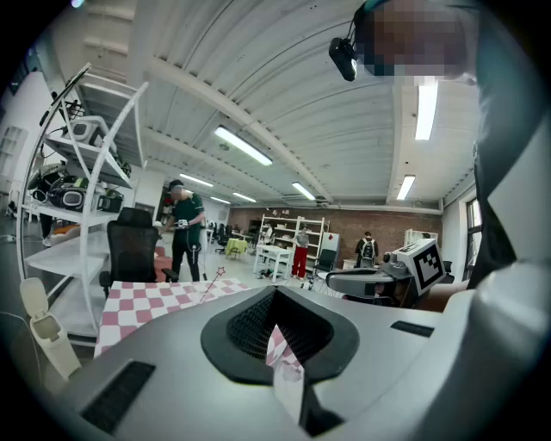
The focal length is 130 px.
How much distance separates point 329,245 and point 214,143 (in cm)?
434.7

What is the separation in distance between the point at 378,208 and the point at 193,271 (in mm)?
5018

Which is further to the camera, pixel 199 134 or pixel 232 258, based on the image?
pixel 232 258

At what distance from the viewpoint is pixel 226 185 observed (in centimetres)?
556.2

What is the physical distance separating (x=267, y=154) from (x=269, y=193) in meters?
2.392

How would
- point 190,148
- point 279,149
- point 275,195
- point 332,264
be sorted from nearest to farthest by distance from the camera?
point 279,149
point 190,148
point 332,264
point 275,195

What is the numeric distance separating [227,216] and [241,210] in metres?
0.843

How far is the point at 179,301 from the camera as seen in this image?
0.494 metres

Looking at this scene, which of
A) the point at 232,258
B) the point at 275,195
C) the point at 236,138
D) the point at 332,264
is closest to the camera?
the point at 236,138

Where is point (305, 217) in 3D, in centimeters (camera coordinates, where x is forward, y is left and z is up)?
(514.5, -123.3, 15.0)

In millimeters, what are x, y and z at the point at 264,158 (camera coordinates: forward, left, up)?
(2320, 186, 1200)

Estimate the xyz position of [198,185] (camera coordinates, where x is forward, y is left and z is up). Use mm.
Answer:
(5370, 3489, 1637)

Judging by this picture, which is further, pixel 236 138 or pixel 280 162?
pixel 280 162

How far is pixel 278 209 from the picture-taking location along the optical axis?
5.678 m

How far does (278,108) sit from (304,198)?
3600 millimetres

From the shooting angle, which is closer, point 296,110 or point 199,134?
point 296,110

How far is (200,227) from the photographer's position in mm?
1773

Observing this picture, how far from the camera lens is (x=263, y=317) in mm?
87

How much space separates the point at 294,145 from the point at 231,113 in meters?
1.284

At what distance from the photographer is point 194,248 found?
1.673m

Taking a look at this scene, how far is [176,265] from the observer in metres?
1.609

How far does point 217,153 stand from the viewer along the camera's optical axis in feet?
10.055

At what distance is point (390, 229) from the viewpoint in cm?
333.3
